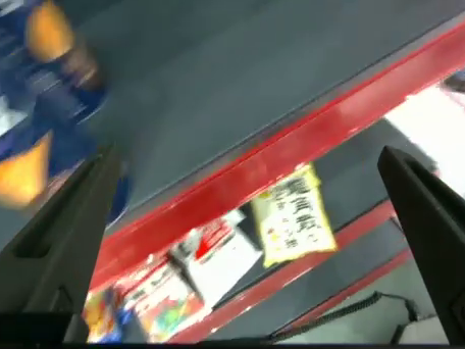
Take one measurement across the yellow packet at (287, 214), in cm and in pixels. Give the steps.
Physical size: about 12.7 cm
Endpoints: (257, 223), (322, 206)
Size in the image = sqrt((322 - 257)^2 + (223 - 206)^2) = 67 px
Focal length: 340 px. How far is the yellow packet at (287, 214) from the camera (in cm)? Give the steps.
Depth = focal length * physical size / size in the image = 340 * 12.7 / 67 = 64.4 cm
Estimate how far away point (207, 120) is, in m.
0.291
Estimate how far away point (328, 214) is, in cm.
65.0
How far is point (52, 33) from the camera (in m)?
0.275
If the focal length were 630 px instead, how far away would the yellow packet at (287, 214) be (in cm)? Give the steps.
Depth = focal length * physical size / size in the image = 630 * 12.7 / 67 = 119.4 cm
